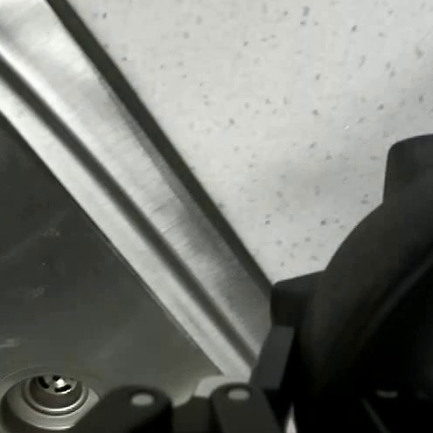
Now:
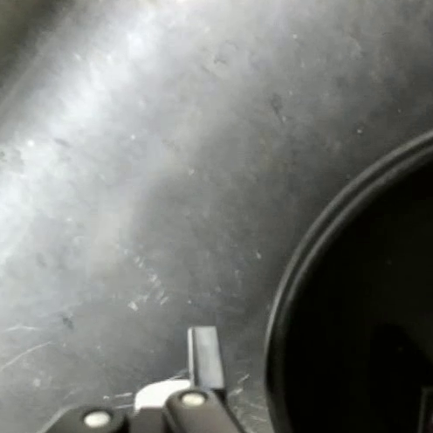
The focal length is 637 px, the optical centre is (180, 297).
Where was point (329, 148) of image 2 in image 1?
out of view
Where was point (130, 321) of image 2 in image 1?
out of view
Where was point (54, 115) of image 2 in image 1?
out of view
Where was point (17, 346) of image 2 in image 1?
out of view
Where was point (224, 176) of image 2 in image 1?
out of view
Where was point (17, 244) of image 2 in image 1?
out of view
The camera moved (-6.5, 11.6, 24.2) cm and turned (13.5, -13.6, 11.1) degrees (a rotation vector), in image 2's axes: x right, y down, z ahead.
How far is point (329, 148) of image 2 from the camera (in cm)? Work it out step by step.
Match in image 1: out of view, so can't triangulate
Estimated depth: about 19.8 cm
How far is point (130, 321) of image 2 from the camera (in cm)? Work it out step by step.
Match in image 1: out of view, so can't triangulate
Estimated depth: about 21.9 cm
